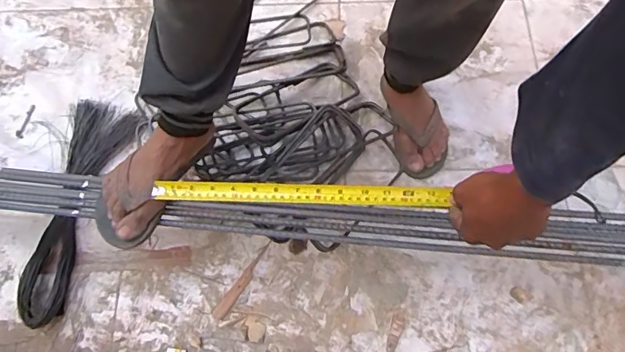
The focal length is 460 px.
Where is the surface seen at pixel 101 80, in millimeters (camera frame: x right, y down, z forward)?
(-440, -198, 968)

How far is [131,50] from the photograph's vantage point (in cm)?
99.8

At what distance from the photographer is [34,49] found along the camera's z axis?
3.291ft

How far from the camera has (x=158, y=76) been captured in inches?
22.97

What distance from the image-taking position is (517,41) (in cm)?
98.7

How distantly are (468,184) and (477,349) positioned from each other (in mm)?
433

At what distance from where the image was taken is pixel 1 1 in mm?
1059

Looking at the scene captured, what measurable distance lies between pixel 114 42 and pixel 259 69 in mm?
331

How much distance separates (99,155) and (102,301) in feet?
0.890

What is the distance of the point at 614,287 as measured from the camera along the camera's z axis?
0.795 m

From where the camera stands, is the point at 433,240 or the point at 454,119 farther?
the point at 454,119

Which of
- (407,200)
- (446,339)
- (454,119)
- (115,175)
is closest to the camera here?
(407,200)

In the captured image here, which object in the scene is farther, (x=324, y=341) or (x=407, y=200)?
(x=324, y=341)

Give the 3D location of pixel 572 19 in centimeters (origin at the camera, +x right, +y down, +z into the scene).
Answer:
(58.4, -35.1, 104.2)

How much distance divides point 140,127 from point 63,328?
15.09 inches

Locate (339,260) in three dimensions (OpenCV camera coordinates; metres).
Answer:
(0.049, 0.148, 0.822)

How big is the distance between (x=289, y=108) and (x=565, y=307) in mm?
603

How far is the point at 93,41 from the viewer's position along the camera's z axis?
3.317 ft

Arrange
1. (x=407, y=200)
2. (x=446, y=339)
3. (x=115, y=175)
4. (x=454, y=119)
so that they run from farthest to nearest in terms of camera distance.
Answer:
(x=454, y=119)
(x=446, y=339)
(x=115, y=175)
(x=407, y=200)

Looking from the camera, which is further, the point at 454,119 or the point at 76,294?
the point at 454,119

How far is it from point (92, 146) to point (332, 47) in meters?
0.515

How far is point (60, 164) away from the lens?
890mm

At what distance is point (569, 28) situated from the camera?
1047mm
